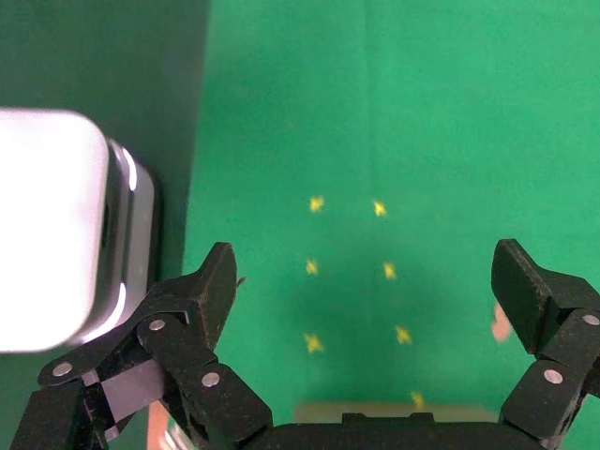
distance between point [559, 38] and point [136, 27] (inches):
18.1
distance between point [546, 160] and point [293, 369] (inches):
12.8
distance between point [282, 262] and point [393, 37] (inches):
10.5
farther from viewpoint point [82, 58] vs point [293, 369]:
point [82, 58]
